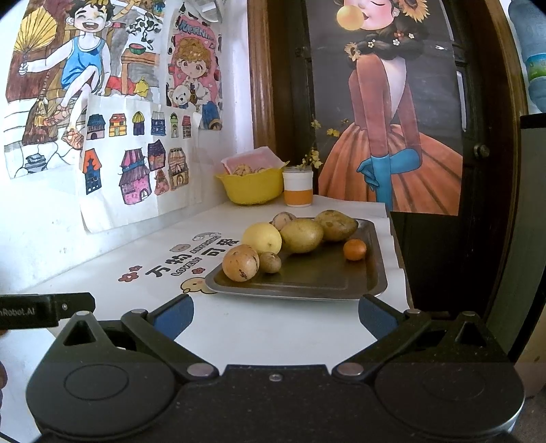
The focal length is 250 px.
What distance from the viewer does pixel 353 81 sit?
0.81m

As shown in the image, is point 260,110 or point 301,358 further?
point 260,110

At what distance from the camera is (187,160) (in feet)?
1.99

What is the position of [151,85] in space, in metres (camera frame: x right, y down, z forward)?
(-0.278, -0.333, 0.445)

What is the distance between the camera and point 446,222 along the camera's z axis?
85.4 centimetres

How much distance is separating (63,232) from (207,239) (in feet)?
0.89

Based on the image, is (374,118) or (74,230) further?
(374,118)

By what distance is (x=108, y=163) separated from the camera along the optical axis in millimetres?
387

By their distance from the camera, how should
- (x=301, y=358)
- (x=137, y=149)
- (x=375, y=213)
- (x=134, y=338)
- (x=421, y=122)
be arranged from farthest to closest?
(x=421, y=122)
(x=375, y=213)
(x=137, y=149)
(x=301, y=358)
(x=134, y=338)

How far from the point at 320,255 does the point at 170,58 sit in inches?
22.78

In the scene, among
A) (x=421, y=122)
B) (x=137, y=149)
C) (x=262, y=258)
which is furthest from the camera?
(x=421, y=122)

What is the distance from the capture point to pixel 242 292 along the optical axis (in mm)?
256

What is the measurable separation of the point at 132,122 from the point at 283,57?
0.68 metres

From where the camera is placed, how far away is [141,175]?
1.510 ft

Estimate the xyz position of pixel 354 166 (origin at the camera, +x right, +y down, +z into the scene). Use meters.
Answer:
(0.300, -0.265, 0.926)

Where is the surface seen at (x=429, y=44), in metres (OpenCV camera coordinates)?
(0.594, -0.745, 0.641)

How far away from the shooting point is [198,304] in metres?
0.26

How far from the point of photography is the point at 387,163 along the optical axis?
0.87 meters

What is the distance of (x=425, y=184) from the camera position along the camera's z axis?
0.84 metres

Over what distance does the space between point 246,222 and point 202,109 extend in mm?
364

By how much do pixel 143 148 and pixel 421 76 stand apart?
0.96 meters

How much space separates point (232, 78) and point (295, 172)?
441 millimetres
